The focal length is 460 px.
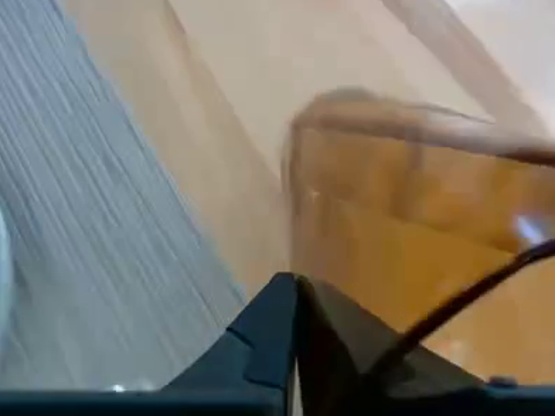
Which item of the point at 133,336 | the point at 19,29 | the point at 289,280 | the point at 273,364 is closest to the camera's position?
the point at 273,364

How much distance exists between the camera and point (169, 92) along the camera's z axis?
0.901 feet

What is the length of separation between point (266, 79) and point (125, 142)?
0.09 meters

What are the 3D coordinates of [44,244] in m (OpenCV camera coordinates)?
(-0.126, 0.020, 0.245)

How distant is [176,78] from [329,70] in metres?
0.09

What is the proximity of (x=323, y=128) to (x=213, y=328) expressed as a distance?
0.13 metres

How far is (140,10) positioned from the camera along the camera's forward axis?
0.963 feet

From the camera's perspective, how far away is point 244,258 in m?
0.24

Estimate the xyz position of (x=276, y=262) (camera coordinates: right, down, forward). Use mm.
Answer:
(-1, 29, 242)

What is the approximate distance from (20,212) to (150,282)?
85 mm

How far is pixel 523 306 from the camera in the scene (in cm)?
24.0

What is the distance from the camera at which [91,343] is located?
22.9cm

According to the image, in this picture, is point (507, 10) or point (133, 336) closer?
point (133, 336)

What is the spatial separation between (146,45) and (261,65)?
7.3 cm

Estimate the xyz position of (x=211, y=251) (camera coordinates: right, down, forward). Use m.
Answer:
(-0.035, 0.023, 0.244)

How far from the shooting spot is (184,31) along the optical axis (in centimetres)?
28.8

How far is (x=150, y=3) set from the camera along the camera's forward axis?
11.61 inches

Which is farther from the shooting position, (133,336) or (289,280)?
(133,336)

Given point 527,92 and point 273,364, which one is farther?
point 527,92

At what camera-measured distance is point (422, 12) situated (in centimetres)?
29.1

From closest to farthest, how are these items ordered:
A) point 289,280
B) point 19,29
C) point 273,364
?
1. point 273,364
2. point 289,280
3. point 19,29

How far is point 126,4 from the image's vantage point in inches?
11.62

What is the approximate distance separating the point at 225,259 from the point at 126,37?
0.512 feet
